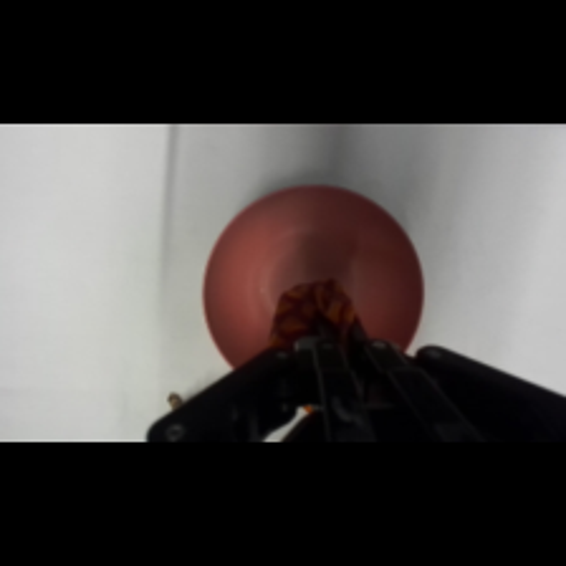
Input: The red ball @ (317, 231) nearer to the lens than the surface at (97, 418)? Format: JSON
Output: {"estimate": true}
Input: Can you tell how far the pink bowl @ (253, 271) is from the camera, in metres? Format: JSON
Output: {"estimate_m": 0.289}
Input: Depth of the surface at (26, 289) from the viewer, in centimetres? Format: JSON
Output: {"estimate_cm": 31.2}
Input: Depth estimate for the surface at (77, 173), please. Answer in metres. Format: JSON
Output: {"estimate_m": 0.293}
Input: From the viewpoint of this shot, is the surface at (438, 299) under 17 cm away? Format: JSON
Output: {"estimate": false}
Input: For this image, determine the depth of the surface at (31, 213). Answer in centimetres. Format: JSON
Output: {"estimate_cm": 30.0}
